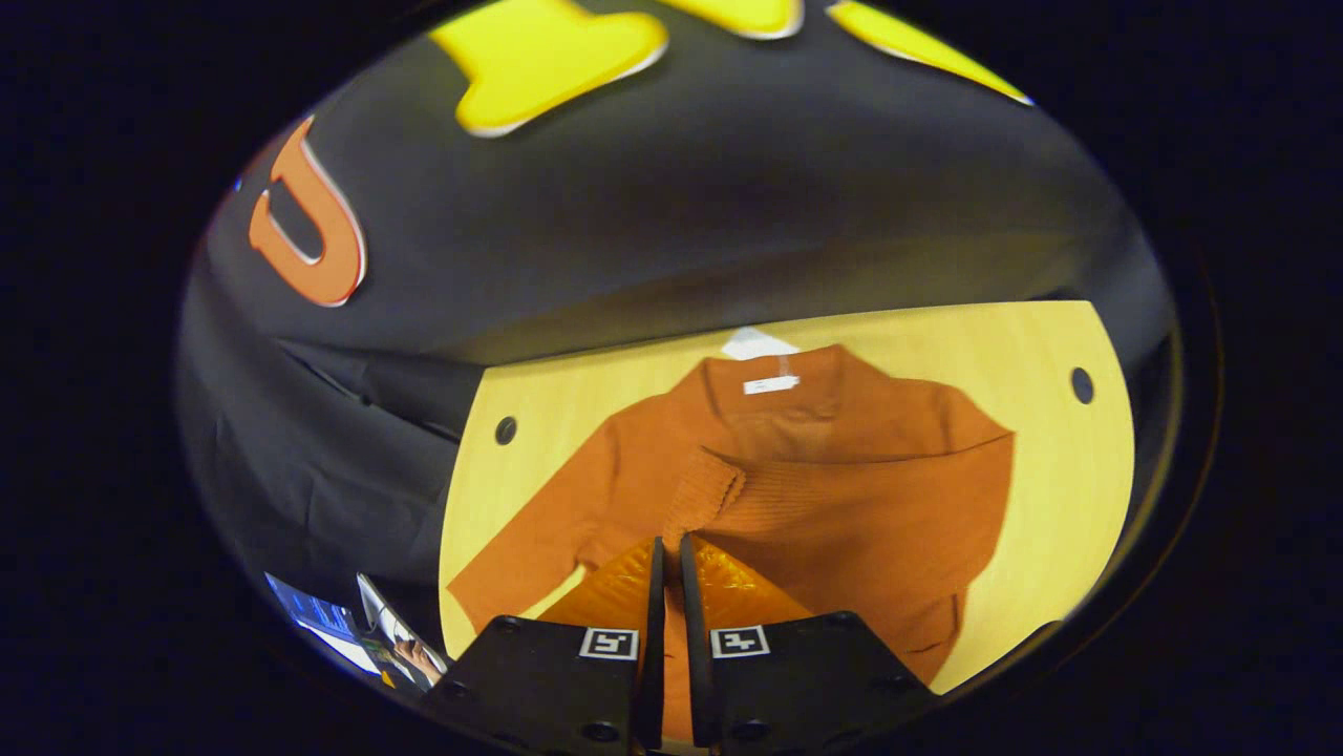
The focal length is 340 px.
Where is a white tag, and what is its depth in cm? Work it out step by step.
Location: (771, 384)
Endpoints: (744, 388), (798, 380)
Size in the image = √((798 - 744)² + (388 - 380)²) = 55 px
True size ≈ 6.2 cm
Depth = focal length · true size / size in the image = 340 · 6.2 / 55 = 38.3 cm
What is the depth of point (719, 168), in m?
0.161
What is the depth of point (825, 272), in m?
0.269
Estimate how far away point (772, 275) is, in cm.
27.9
